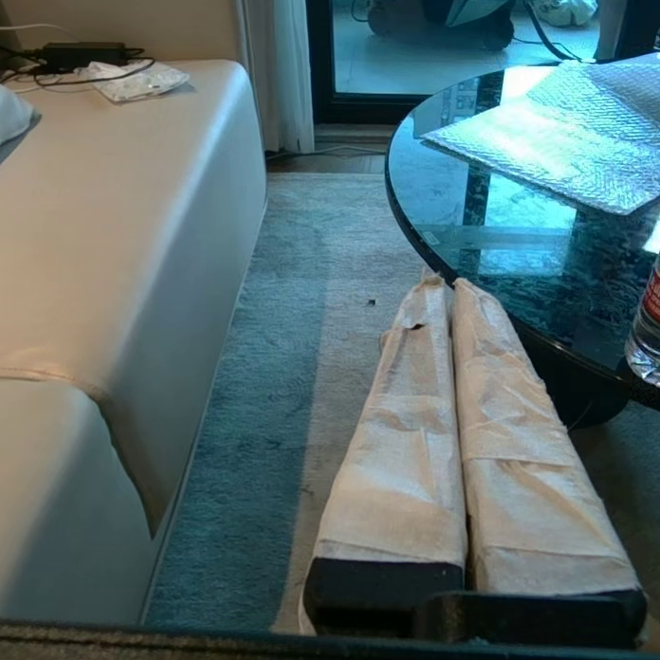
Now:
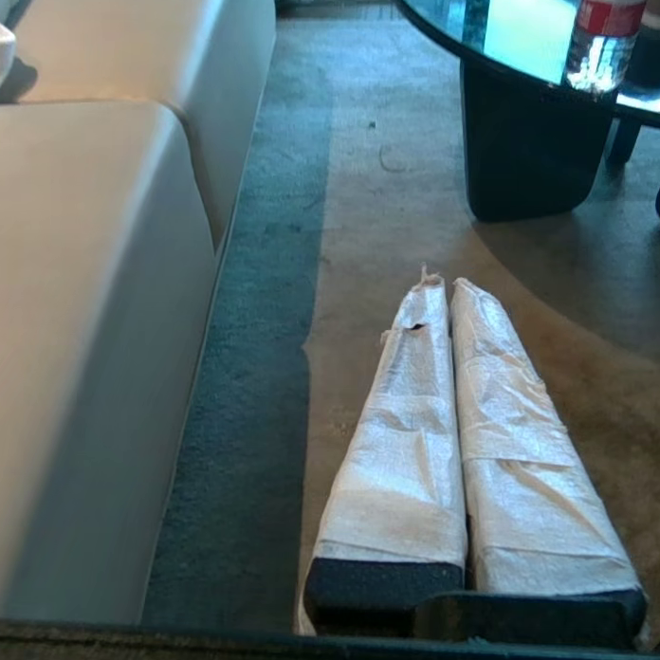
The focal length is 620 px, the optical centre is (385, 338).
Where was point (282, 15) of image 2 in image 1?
[277, 169]
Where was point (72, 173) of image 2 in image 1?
out of view
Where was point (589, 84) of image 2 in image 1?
out of view
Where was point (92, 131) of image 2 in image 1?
out of view
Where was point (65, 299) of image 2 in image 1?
out of view
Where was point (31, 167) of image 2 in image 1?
out of view
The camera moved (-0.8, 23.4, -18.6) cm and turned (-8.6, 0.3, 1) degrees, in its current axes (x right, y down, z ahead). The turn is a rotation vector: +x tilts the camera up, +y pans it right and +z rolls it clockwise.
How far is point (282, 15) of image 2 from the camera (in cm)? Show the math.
Match in image 1: (277, 169)
Lens distortion: small
Corrected for the turn = (277, 169) rotated by (8.6, -0.3, -1) degrees = (264, 66)
Parallax in y = 66 - 15 = 51 px
Pixels from centre = 66 - 338 = -272 px
Depth = (focal length * move down - pixels from centre * move ahead) / parallax = (620 * 23.4 - (-272) * (-18.6)) / 51 = (14508 - 5059.2) / 51 = 9448.8 / 51 = 185.3 cm
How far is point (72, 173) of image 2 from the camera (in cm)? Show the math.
Match in image 1: out of view, so can't triangulate
Depth ~ 58.2 cm
